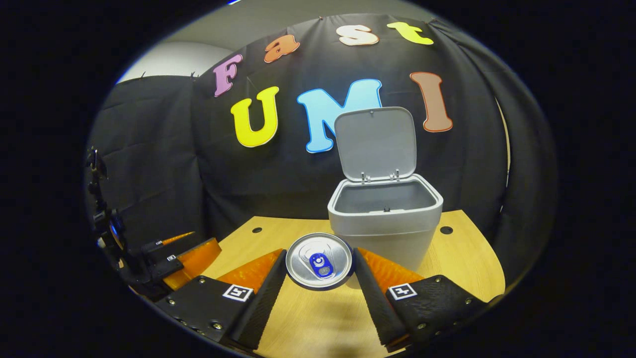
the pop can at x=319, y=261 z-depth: 5 inches
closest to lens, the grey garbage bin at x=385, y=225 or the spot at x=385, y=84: the grey garbage bin at x=385, y=225
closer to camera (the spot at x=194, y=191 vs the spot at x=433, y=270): the spot at x=433, y=270
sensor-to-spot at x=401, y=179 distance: 15 inches
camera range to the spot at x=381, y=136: 13 inches
